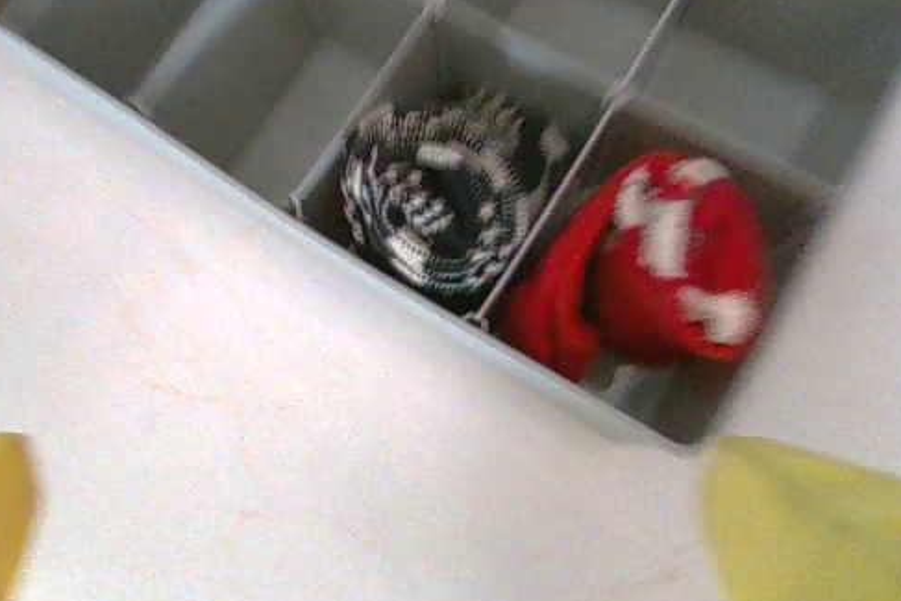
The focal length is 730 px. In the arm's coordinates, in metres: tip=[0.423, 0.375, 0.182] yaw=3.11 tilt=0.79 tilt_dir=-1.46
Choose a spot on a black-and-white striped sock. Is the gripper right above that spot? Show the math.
Black-and-white striped sock: at (446, 193)
Spot straight below the gripper: (431, 459)
Error right in the image ~ 0.009 m
Error up in the image ~ 0.069 m
Image right, in the arm's axes = (cos(yaw), sin(yaw)) = (cos(3.11), sin(3.11)) = (-1.000, 0.032)
Image up, in the arm's axes = (-sin(yaw), cos(yaw)) = (-0.032, -1.000)
Move = error right * image right + error up * image up = 0.009 * (-1.000, 0.032) + 0.069 * (-0.032, -1.000) = (-0.011, -0.069) m
Target = tip + move = (0.423, 0.375) + (-0.011, -0.069) = (0.412, 0.306) m
Distance to move = sqrt((-0.011)**2 + (-0.069)**2) = 0.070 m
Lined up (within 0.02 m)? 0.070 >= 0.02, so no
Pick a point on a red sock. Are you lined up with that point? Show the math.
Red sock: at (659, 261)
Spot straight below the gripper: (431, 459)
Error right in the image ~ 0.059 m
Error up in the image ~ 0.047 m
Image right, in the arm's axes = (cos(yaw), sin(yaw)) = (cos(3.11), sin(3.11)) = (-1.000, 0.032)
Image up, in the arm's axes = (-sin(yaw), cos(yaw)) = (-0.032, -1.000)
Move = error right * image right + error up * image up = 0.059 * (-1.000, 0.032) + 0.047 * (-0.032, -1.000) = (-0.061, -0.045) m
Target = tip + move = (0.423, 0.375) + (-0.061, -0.045) = (0.362, 0.330) m
Distance to move = sqrt((-0.061)**2 + (-0.045)**2) = 0.076 m
Lined up (within 0.02 m)? 0.076 >= 0.02, so no
